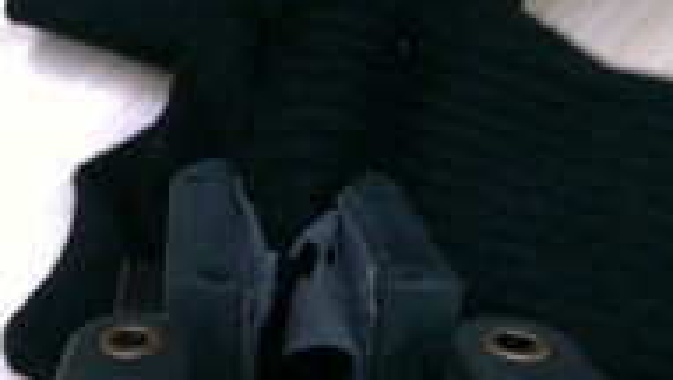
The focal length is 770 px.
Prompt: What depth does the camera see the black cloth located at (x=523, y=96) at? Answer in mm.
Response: 115 mm, roughly.

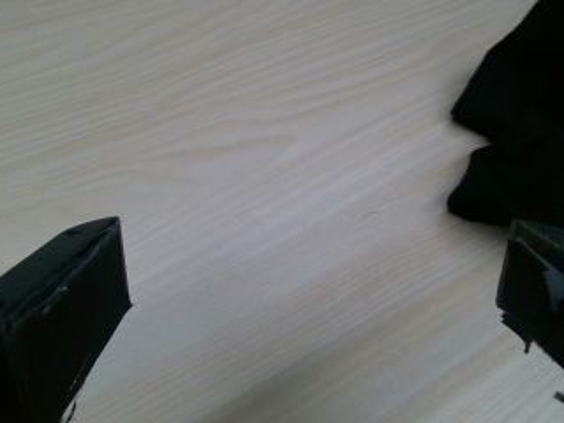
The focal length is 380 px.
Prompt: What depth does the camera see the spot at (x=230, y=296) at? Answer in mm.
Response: 163 mm, roughly.

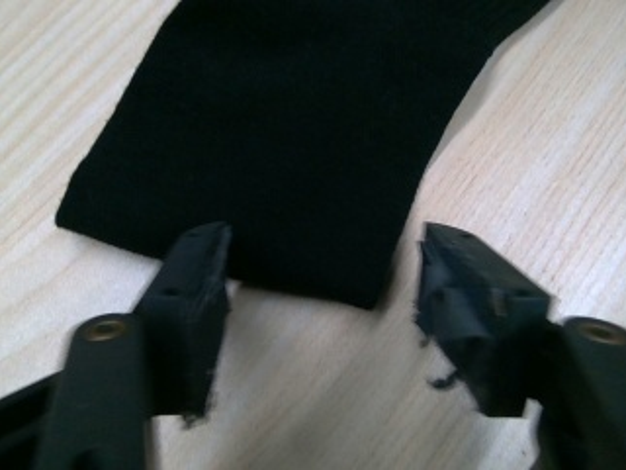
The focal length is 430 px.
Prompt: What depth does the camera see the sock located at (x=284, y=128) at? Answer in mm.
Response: 109 mm, roughly.

